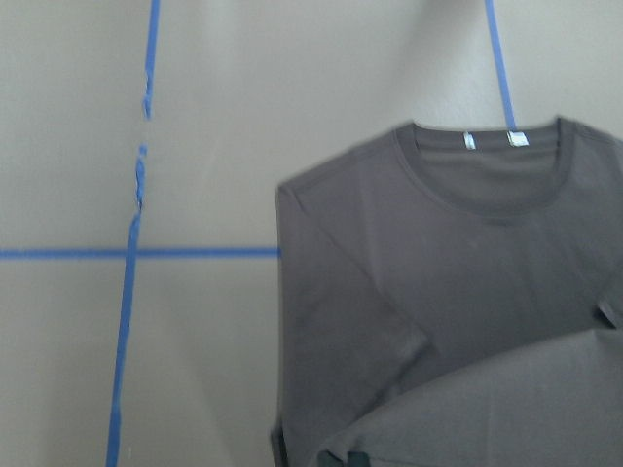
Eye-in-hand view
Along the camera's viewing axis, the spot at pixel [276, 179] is 18 inches out.
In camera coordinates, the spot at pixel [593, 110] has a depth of 20 inches.
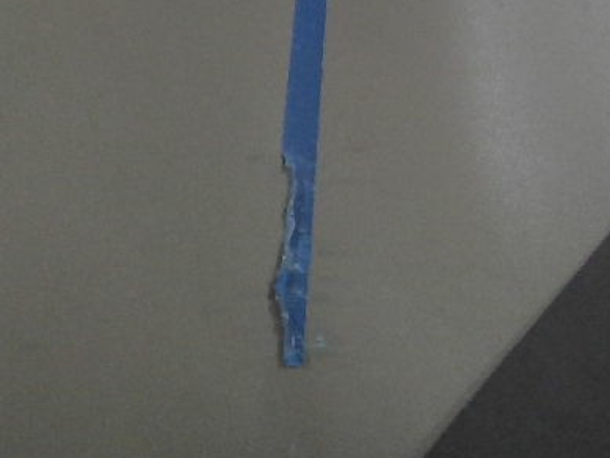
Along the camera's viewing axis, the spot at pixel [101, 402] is 7 inches out.
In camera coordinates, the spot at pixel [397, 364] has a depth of 7 inches.
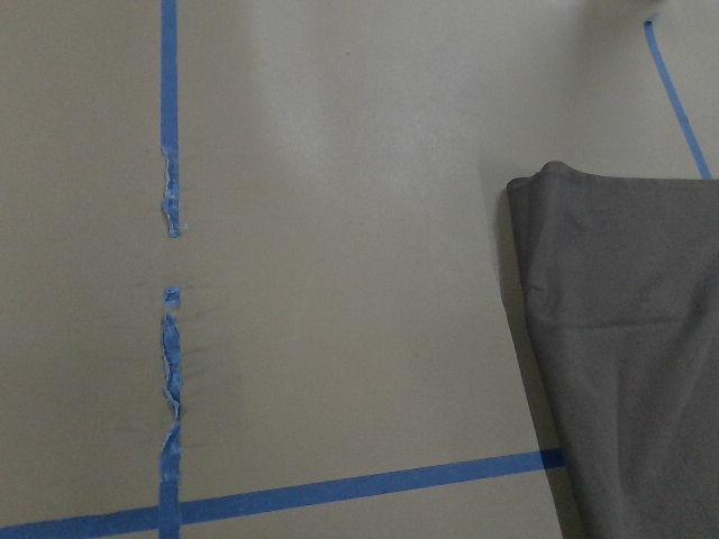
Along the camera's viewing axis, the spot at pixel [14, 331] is 10 inches out.
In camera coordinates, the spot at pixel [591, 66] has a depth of 17 inches.
